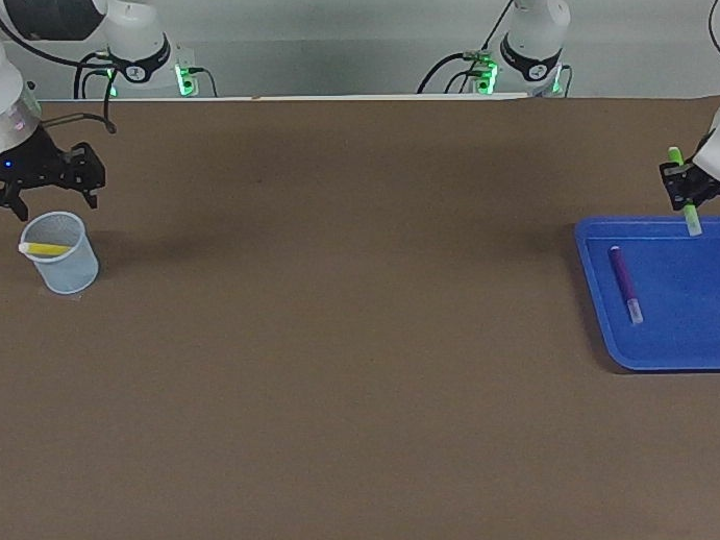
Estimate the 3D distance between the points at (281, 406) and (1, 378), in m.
0.401
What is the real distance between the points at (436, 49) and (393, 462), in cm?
140.0
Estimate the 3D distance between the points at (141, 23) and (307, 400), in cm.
77.8
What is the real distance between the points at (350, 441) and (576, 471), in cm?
30.2
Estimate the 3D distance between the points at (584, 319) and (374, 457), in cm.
38.2
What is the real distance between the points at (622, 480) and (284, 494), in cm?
44.3
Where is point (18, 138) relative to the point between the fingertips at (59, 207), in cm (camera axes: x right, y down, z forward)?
3.1, -6.8, -16.8
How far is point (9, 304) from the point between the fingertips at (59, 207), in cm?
24.8
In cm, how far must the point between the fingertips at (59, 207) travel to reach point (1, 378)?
27.9
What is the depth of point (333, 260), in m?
1.035
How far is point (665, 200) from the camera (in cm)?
111.2
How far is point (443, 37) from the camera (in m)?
1.918
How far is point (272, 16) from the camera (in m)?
1.836
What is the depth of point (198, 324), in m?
0.965
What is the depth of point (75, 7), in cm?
62.3
